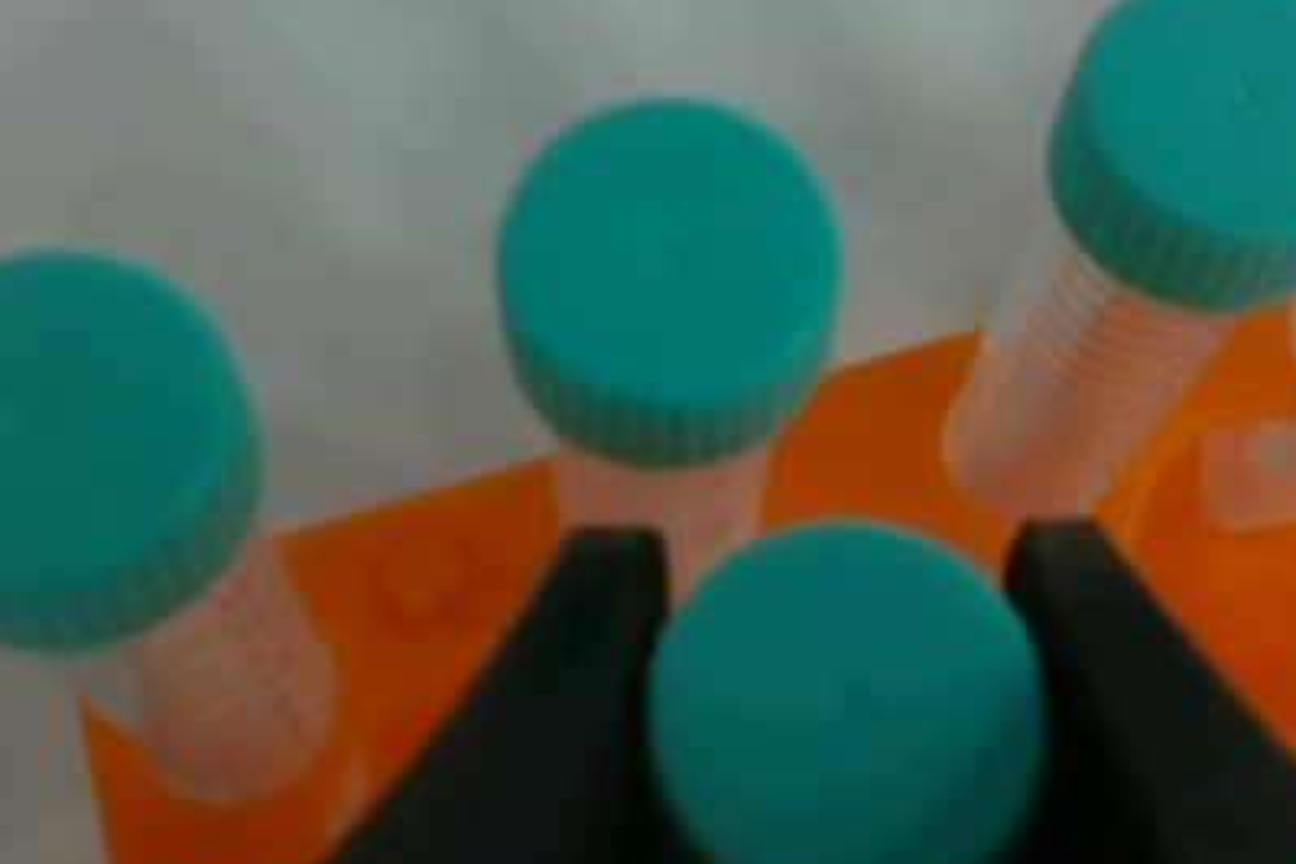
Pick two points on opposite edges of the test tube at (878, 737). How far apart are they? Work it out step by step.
Actual size ≈ 1.9 cm
Opposite edges: (648, 737), (1044, 737)
Size in pixels = 1044 − 648 = 396 px
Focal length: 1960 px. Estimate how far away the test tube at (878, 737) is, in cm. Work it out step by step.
Distance from the camera = focal length × actual size ÷ size in pixels = 1960 × 1.9 ÷ 396 = 9.4 cm
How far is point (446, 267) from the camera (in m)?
0.240
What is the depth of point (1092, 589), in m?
0.109
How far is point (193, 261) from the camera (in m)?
0.236
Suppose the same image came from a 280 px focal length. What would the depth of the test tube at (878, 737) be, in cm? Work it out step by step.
Distance from the camera = focal length × actual size ÷ size in pixels = 280 × 1.9 ÷ 396 = 1.3 cm
